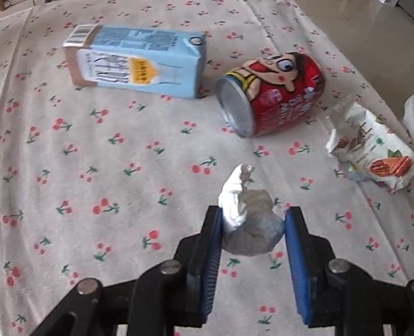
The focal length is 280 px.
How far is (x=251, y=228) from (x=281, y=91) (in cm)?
11.8

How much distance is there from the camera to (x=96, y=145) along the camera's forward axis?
207 millimetres

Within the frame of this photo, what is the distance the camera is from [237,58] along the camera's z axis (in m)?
0.266

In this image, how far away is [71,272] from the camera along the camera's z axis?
161mm

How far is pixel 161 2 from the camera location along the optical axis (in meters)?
0.305

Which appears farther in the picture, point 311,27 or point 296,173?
point 311,27

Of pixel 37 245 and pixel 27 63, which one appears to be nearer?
pixel 37 245

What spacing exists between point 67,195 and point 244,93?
0.486 feet

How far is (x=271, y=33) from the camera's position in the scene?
0.292 metres

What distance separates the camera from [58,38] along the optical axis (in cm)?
26.1

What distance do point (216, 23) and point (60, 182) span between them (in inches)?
9.42

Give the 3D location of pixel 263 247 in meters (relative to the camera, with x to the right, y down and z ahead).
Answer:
(0.024, 0.036, 0.117)

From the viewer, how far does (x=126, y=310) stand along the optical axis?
70 mm

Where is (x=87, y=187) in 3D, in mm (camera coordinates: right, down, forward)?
(-89, 15, 190)

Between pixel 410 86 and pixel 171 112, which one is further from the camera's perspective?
pixel 410 86

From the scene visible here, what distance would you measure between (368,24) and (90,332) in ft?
4.556

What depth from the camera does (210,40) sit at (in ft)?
0.898
